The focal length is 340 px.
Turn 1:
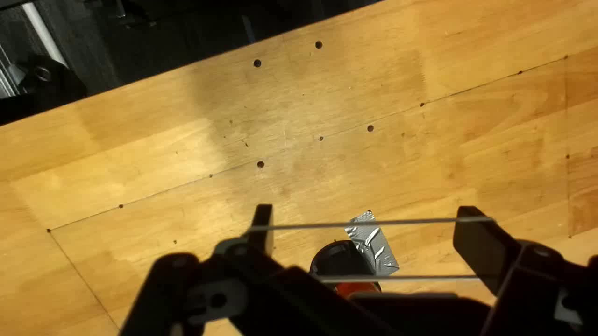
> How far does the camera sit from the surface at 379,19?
About 42.8cm
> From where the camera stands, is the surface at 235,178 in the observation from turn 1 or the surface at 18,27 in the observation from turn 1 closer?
The surface at 235,178 in the observation from turn 1
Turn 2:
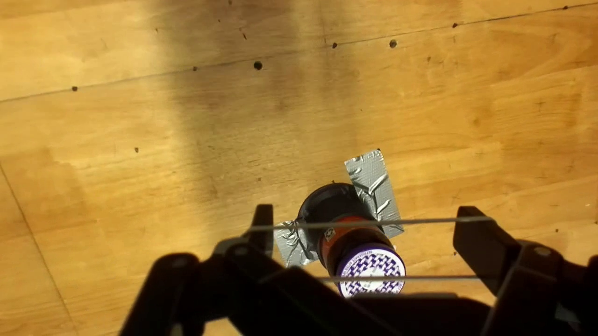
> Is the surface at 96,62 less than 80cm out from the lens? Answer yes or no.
Yes
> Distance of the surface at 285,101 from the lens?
About 39.8cm
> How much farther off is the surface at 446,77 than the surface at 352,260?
About 11.0cm
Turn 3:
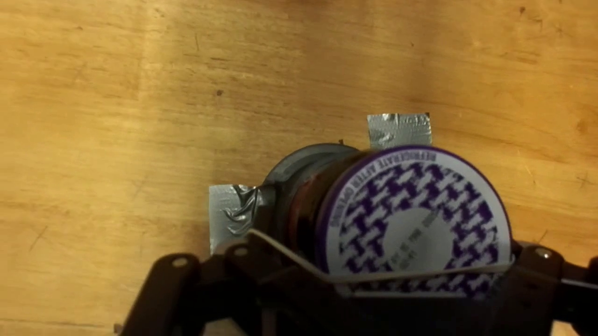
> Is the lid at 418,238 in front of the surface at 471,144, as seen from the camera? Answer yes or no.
Yes
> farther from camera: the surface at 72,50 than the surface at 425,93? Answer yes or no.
No
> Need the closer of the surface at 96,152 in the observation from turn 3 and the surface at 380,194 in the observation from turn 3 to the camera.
The surface at 380,194 in the observation from turn 3
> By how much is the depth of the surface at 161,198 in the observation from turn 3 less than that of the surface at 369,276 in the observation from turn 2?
8.7cm
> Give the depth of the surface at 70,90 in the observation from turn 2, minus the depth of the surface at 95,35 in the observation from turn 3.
14.0cm
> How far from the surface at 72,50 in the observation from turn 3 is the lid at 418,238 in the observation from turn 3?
About 23.9cm
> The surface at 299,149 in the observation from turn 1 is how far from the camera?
About 47.0cm
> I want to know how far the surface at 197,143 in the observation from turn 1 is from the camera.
About 45.0cm
